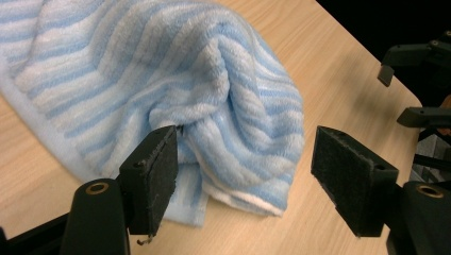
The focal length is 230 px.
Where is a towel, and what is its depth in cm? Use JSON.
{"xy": [160, 69], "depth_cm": 17.5}
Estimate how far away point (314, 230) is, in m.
0.208
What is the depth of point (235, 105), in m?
0.159
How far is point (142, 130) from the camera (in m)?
0.170
